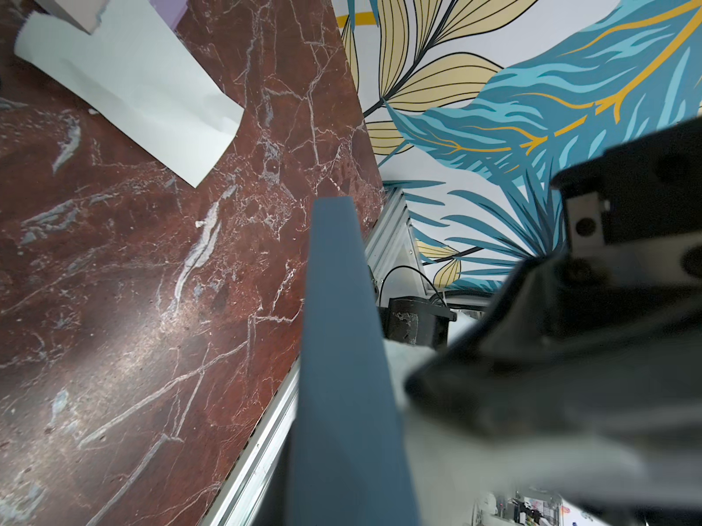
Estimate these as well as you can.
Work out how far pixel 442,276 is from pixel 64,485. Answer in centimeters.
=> 72.5 centimeters
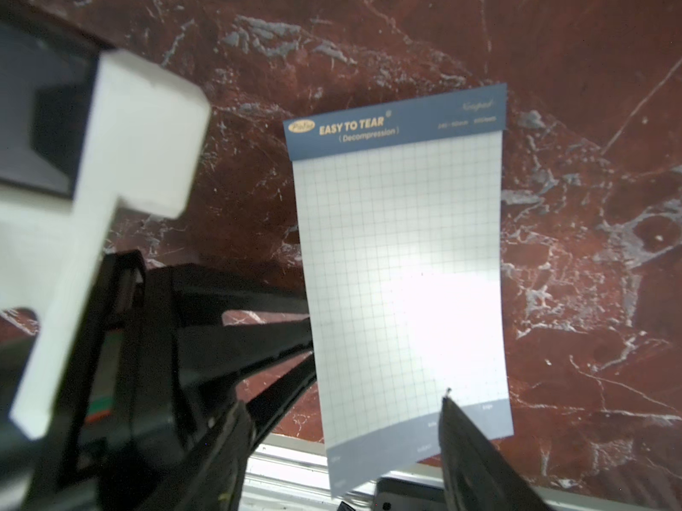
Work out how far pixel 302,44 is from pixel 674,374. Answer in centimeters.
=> 26.3 centimeters
